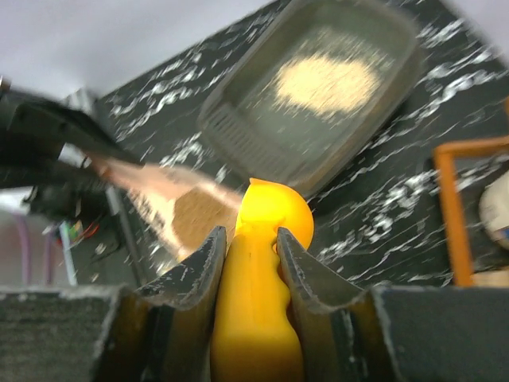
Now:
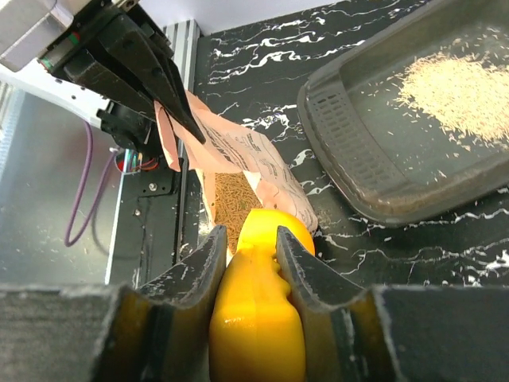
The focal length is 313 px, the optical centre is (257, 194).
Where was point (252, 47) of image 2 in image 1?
[145, 98]
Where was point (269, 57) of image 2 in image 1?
[163, 102]
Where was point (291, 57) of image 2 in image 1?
[181, 97]
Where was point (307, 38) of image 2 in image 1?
[189, 77]
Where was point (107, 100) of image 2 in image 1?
[30, 187]
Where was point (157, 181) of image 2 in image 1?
[103, 241]
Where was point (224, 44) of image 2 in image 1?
[119, 102]
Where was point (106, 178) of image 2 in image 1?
[51, 261]
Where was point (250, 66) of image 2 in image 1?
[149, 114]
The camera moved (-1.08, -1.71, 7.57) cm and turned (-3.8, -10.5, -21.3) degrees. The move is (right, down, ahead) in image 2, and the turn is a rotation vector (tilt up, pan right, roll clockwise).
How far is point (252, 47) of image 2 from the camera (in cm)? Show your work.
In image 1: (145, 98)
Lens distortion: small
With the camera's turn undone = (145, 98) rotated by (3.8, 10.5, 21.3) degrees = (248, 55)
Disparity in y = 55 - 47 = 8 px, too small to triangulate
Estimated depth: about 61.5 cm
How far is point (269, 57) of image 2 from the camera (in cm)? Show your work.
In image 1: (163, 102)
Lens distortion: small
With the camera's turn undone = (163, 102) rotated by (3.8, 10.5, 21.3) degrees = (263, 65)
Disparity in y = 65 - 57 = 8 px, too small to triangulate
Estimated depth: about 59.5 cm
